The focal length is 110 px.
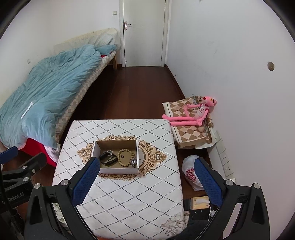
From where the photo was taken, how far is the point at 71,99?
2.322 feet

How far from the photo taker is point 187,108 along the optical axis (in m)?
0.972

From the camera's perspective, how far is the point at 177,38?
1338mm

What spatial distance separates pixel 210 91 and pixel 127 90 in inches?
46.17

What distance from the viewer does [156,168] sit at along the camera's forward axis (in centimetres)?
44.3

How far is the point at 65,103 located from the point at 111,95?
36.93 inches

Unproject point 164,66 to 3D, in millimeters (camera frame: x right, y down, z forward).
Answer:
(397, -1344, 2302)

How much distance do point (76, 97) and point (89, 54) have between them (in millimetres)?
869

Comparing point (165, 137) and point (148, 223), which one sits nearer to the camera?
point (148, 223)

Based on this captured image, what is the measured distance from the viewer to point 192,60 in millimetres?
1039

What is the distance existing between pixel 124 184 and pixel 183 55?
5.077 ft

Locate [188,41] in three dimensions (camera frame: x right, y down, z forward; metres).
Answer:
(0.502, -0.996, 1.003)

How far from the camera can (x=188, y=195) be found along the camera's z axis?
70.9 cm

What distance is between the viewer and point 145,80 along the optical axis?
6.031 feet

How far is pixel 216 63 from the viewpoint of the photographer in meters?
0.642

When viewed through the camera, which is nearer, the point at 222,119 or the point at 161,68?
the point at 222,119

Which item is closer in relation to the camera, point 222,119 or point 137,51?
point 222,119

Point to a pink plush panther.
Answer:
[195, 113]
